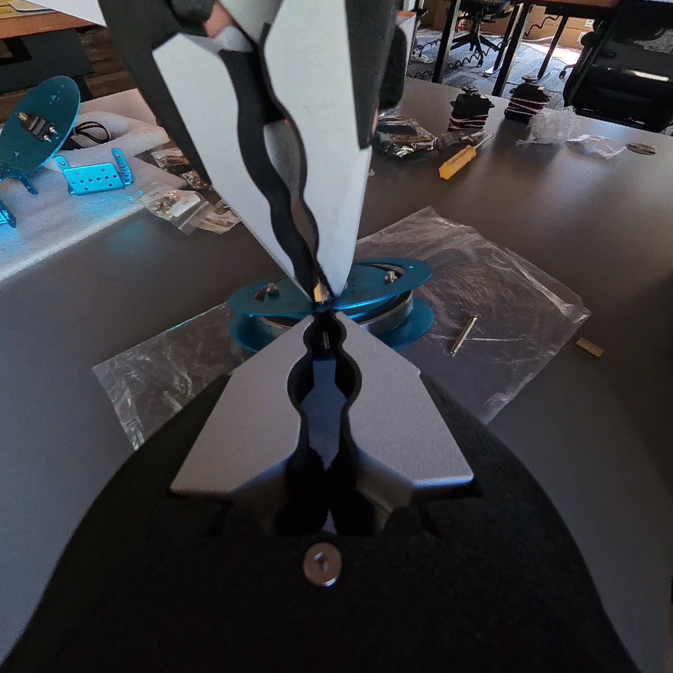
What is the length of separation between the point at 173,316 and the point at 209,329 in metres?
0.031

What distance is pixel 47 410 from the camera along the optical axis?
6.94 inches

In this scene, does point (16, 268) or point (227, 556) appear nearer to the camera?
point (227, 556)

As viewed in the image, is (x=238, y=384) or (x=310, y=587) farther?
(x=238, y=384)

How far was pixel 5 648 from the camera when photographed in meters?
0.117

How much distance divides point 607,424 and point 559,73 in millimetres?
4689

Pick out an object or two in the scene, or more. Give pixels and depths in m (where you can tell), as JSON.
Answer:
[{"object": "clear plastic bag", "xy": [483, 293]}, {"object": "loose bolt", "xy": [463, 334], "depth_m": 0.220}, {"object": "thin threaded screw", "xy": [325, 340]}, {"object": "grey table", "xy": [565, 219], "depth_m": 0.324}, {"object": "yellow-handled screwdriver", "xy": [461, 162], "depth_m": 0.366}, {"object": "blue turntable bearing", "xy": [381, 288], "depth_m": 0.149}]

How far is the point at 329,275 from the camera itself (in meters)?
0.137

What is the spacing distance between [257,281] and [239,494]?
149 mm

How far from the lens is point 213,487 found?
63 mm

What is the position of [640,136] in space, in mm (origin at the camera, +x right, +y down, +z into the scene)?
(427, -282, 465)

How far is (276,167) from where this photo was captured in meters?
0.134

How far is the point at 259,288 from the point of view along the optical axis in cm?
18.0

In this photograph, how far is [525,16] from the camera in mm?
1855

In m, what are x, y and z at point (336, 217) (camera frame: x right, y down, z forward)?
(-0.001, -0.044, 0.119)

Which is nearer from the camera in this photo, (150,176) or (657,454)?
(657,454)

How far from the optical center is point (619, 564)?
147mm

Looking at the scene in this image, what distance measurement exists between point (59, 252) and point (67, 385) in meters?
0.141
